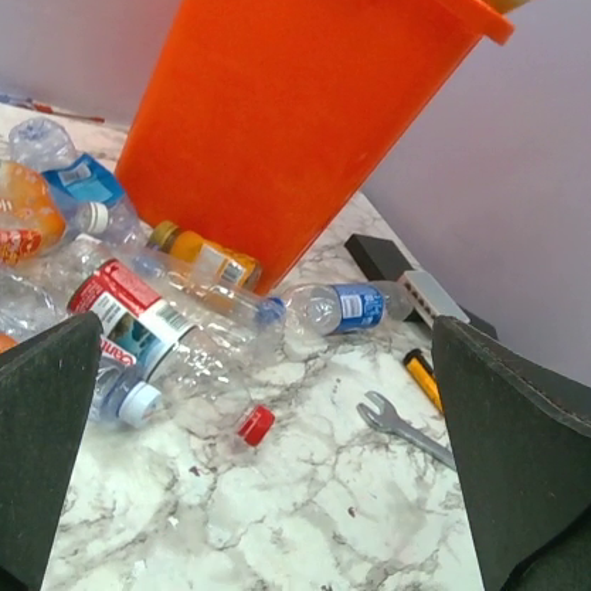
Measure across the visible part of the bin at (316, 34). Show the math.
Physical size ≈ 24.1 cm
Edge pixels: (178, 13), (382, 159)
Apparent size = sqrt((382 - 178)^2 + (159 - 13)^2) = 251 px
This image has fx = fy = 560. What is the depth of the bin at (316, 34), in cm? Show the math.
Distance = focal length * physical size / apparent size = 560 * 24.1 / 251 = 53.8 cm
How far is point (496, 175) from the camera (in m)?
0.927
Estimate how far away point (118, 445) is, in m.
0.418
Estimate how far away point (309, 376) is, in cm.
59.9
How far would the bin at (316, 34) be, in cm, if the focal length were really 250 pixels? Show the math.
Distance = focal length * physical size / apparent size = 250 * 24.1 / 251 = 24.0 cm
